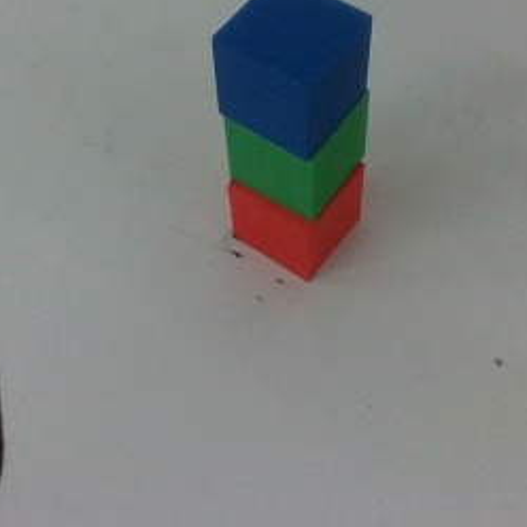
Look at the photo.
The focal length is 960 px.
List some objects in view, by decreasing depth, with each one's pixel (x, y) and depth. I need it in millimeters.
1. red cube: [300, 245], 474 mm
2. green cube: [304, 188], 435 mm

